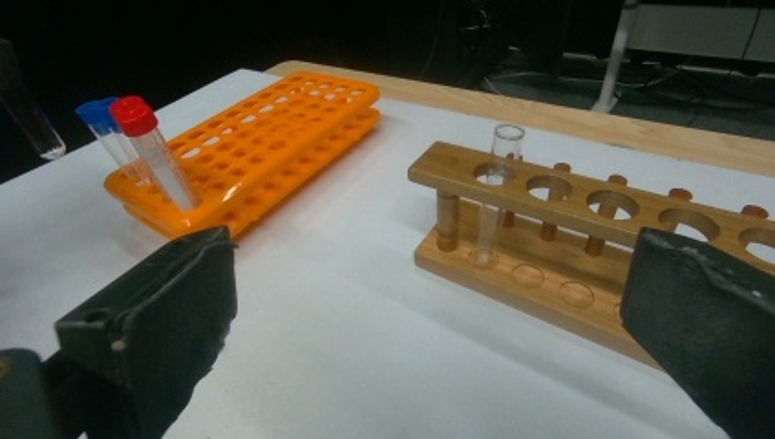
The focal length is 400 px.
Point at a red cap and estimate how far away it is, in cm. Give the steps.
Location: (132, 114)
Edges: (119, 124), (147, 106)
Span in the image = sqrt((147 - 119)**2 + (124 - 106)**2) = 33 px
True span ~ 1.9 cm
Depth = focal length * true span / span in the image = 400 * 1.9 / 33 = 23.0 cm
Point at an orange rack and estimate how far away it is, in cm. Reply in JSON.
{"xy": [256, 150], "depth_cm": 33.6}
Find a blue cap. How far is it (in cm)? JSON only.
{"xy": [92, 112], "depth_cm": 26.8}
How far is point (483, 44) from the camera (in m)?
1.847
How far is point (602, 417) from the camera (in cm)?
19.8
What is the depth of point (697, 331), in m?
0.069
